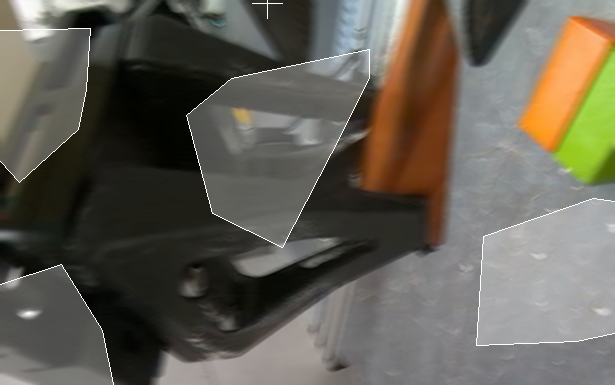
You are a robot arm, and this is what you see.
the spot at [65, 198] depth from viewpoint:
101 mm
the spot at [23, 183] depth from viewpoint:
107 mm
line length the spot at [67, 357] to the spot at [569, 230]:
270 mm
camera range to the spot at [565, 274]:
259 mm
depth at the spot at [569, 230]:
256 mm
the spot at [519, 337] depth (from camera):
298 mm
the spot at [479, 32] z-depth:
83 mm
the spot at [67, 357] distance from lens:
108 mm
